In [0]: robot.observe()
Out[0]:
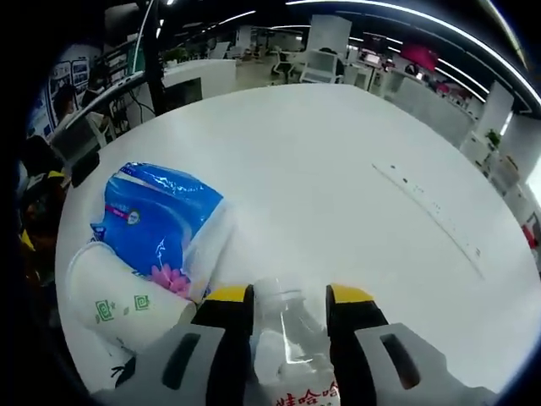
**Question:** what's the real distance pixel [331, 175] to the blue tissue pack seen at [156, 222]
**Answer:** Approximately 21.2 centimeters

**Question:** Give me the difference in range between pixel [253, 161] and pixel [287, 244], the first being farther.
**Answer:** Approximately 7.1 centimeters

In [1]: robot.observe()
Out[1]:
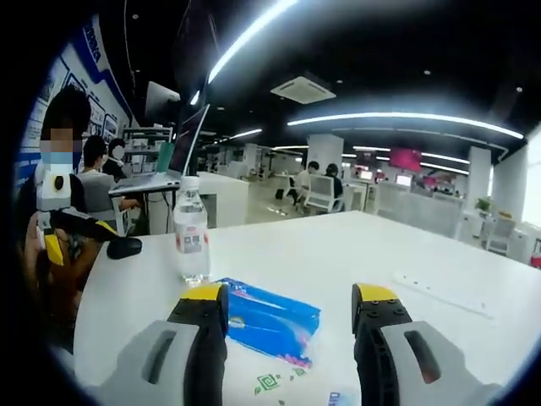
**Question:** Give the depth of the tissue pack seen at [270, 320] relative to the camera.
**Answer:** Approximately 16.0 centimeters

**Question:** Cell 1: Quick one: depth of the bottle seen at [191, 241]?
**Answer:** Approximately 24.0 centimeters

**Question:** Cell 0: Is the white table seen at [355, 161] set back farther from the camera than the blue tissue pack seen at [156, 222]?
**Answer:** Yes

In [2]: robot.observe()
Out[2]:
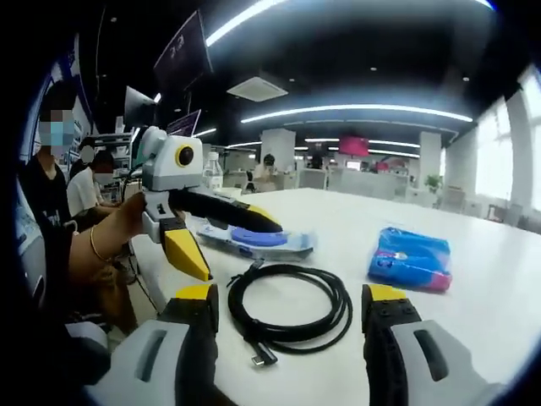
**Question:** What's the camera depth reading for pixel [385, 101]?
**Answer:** Approximately 314.3 centimeters

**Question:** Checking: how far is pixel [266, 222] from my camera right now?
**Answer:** Approximately 21.7 centimeters

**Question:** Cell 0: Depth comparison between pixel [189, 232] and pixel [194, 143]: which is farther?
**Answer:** Pixel [194, 143]

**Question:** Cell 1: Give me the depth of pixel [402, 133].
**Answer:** Approximately 418.9 centimeters

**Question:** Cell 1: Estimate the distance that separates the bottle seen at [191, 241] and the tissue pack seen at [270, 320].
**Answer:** Approximately 16.5 centimeters

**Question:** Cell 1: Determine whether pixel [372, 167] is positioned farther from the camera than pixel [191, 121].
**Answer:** Yes

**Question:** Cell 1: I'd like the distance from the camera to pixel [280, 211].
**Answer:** Approximately 383.1 centimeters

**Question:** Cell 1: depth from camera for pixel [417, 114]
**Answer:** Approximately 272.6 centimeters

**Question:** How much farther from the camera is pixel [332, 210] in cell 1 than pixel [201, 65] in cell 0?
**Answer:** 176.7 centimeters

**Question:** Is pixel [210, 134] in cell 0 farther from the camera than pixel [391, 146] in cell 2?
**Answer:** No

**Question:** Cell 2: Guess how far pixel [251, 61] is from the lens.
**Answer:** Approximately 221.0 centimeters

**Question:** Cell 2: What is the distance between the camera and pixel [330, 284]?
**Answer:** Approximately 20.2 centimeters

